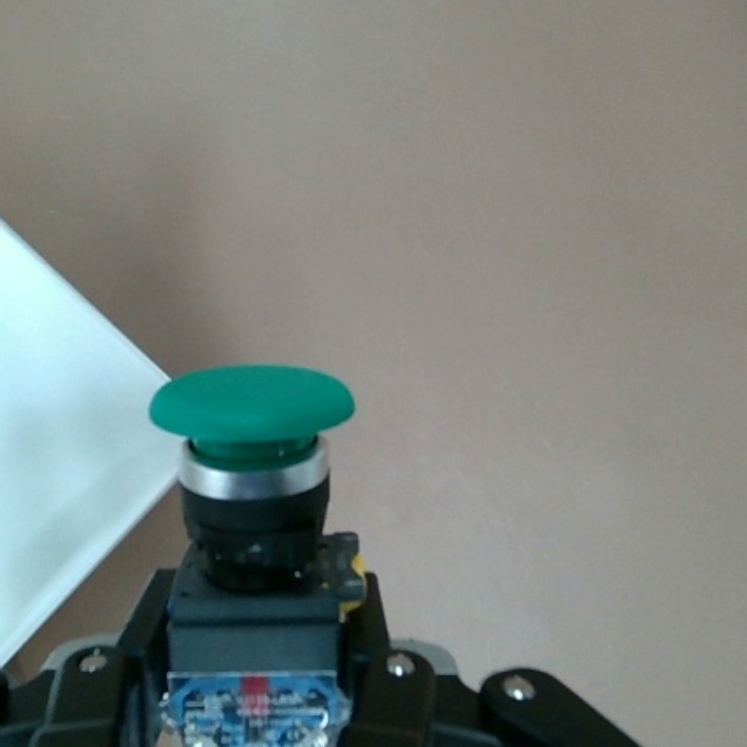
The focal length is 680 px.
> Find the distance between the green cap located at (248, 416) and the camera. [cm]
I'd say 13 centimeters.
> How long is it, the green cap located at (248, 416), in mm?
Approximately 39 millimeters.
